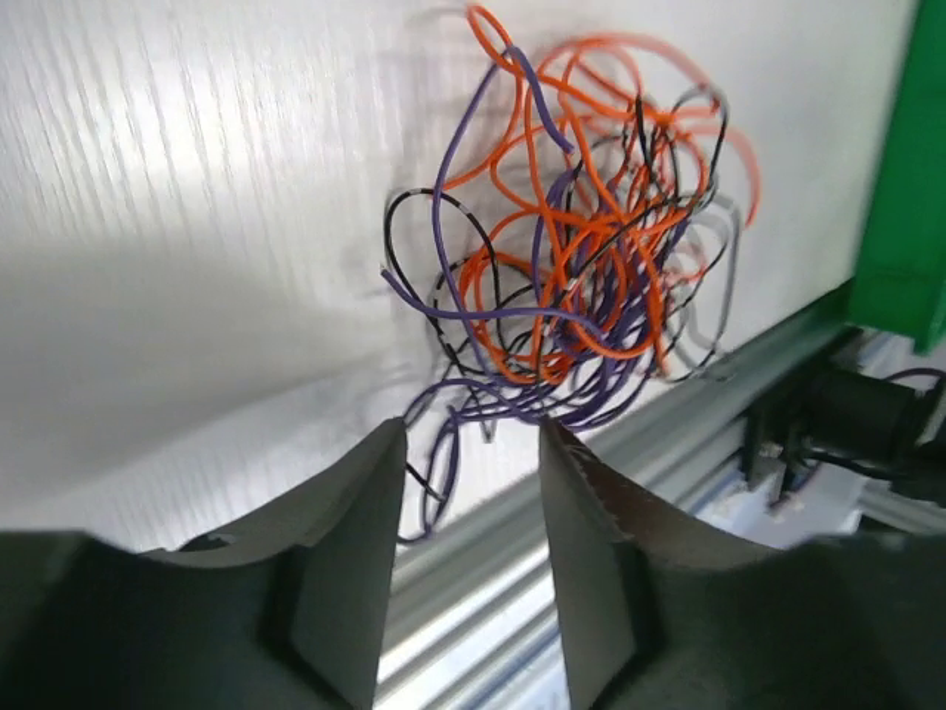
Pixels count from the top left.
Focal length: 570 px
6 inches forward along the gripper axis — would that still leave it short of the green tray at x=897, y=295?
Yep.

Would lining up on the green tray mean heading right?
Yep.

